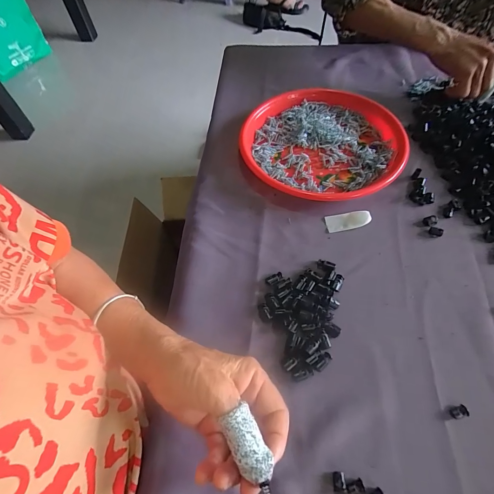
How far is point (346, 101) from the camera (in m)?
0.439
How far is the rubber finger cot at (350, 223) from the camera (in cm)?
39.2
